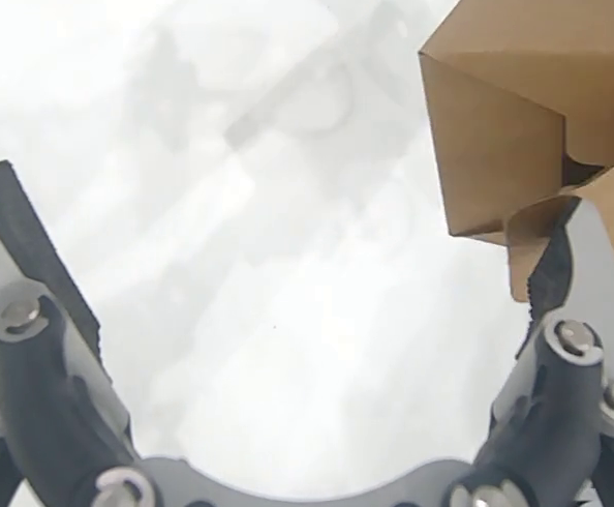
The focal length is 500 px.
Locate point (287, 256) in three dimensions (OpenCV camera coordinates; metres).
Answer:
(-0.012, 0.001, 0.304)

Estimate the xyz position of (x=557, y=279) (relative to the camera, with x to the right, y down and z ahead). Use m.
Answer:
(0.052, 0.006, 0.105)

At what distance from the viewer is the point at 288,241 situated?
304mm

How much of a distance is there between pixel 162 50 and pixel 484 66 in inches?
6.99

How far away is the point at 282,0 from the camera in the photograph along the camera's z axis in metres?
0.293

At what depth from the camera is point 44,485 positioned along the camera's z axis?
6.7 cm

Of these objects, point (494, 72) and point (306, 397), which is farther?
point (306, 397)

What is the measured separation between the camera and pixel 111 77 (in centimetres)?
23.1

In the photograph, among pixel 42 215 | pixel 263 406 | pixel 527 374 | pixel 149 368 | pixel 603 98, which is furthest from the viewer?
pixel 263 406

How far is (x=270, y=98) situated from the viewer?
0.953 ft

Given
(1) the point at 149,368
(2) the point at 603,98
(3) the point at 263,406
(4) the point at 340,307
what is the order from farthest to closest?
1. (4) the point at 340,307
2. (3) the point at 263,406
3. (1) the point at 149,368
4. (2) the point at 603,98

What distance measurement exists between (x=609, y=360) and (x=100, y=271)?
20.9 cm

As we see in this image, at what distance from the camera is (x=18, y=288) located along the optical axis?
0.284ft

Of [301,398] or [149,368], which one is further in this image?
[301,398]

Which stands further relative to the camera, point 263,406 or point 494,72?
point 263,406

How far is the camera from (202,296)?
10.58 inches

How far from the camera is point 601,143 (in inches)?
5.07

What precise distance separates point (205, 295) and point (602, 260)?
203 mm

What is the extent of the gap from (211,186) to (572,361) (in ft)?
0.708

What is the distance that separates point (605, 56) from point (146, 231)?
20.7 cm

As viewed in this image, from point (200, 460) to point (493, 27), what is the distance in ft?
0.803

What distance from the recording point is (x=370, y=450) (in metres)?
0.354

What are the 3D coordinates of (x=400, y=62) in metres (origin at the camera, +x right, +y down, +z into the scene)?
(0.072, -0.145, 0.363)
